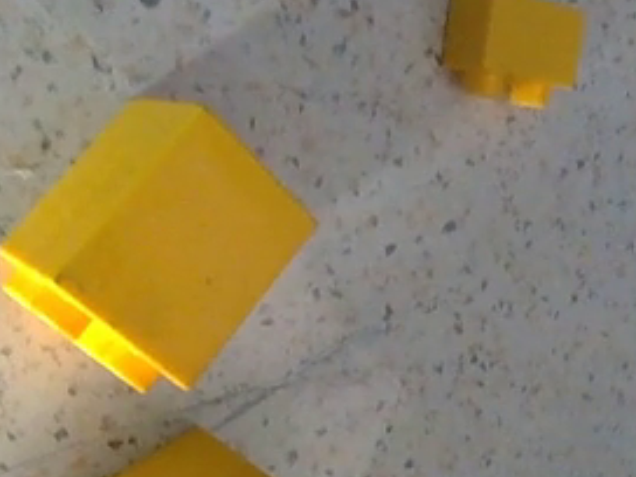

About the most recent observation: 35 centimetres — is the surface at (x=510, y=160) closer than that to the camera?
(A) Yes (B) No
(A)
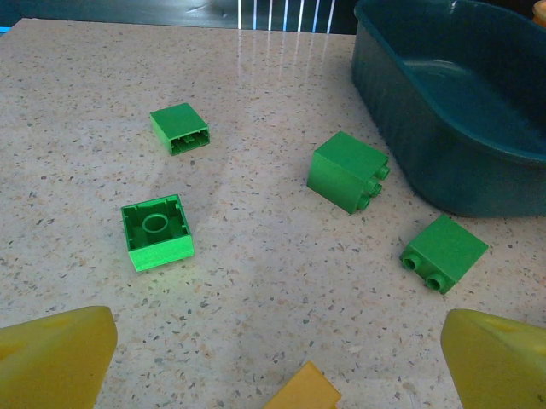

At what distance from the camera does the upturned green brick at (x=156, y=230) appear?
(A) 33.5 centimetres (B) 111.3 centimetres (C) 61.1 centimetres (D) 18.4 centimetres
(D)
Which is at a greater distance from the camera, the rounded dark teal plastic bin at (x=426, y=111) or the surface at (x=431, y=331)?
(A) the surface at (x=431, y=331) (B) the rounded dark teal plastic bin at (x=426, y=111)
(B)
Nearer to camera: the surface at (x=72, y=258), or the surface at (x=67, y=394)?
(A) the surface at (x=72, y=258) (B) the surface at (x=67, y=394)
(B)
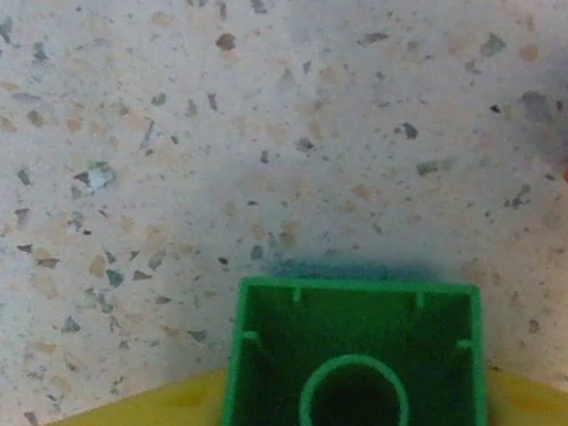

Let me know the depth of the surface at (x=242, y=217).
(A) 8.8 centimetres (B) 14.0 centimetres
(A)
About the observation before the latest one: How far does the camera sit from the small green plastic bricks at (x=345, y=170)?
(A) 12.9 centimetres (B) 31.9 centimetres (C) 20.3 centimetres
(C)
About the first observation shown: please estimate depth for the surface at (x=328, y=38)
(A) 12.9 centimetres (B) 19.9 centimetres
(B)
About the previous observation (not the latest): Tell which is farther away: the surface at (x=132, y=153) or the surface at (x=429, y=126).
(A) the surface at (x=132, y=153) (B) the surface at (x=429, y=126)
(A)
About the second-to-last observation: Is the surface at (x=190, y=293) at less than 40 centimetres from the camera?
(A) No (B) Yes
(B)
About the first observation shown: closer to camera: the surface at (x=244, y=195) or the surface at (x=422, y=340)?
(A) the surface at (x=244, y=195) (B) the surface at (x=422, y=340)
(A)
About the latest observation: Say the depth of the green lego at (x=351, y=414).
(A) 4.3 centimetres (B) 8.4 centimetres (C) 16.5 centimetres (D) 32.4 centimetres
(B)
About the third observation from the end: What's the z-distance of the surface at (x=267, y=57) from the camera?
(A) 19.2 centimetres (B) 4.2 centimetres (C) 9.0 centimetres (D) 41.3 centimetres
(A)
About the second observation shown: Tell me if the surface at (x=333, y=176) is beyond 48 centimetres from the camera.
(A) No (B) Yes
(A)
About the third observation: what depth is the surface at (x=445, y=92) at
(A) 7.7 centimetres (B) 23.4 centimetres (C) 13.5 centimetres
(A)
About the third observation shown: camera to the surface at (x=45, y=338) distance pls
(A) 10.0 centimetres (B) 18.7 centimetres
(A)
